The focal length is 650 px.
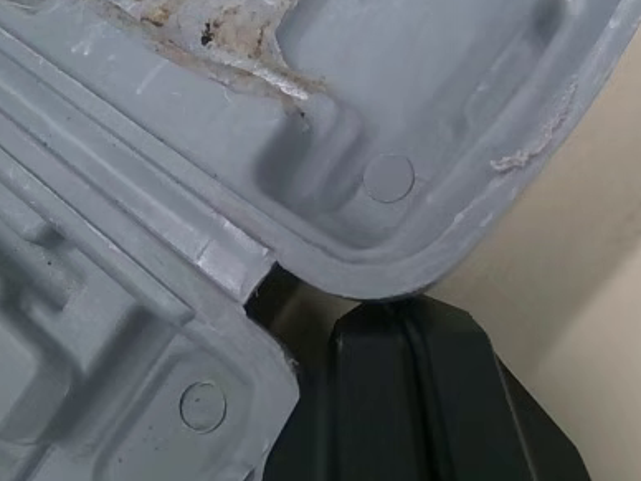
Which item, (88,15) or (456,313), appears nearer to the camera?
(456,313)

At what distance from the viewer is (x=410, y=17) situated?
4.26 inches

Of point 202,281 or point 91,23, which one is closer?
point 202,281

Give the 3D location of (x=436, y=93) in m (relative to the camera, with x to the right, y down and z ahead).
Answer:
(0.019, -0.023, 0.103)

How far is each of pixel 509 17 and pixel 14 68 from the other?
0.085 m

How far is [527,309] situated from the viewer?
0.100 meters

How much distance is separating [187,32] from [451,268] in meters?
0.067

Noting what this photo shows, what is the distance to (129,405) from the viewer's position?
0.332 feet

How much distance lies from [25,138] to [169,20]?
33 mm

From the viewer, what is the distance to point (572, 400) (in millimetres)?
95

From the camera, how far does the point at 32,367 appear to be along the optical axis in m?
0.100

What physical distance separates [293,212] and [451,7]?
4.3 cm

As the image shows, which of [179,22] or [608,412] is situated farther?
[179,22]

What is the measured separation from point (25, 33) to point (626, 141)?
0.343 ft

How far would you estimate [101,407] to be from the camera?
10.2 centimetres

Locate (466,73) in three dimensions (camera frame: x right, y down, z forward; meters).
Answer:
(0.023, -0.026, 0.102)

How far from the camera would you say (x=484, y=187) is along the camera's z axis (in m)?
0.085

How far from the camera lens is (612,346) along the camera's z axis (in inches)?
3.77

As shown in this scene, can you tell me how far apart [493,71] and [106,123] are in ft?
0.206

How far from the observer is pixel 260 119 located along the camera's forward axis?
0.099 meters

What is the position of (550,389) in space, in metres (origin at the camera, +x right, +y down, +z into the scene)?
(0.035, 0.022, 0.097)
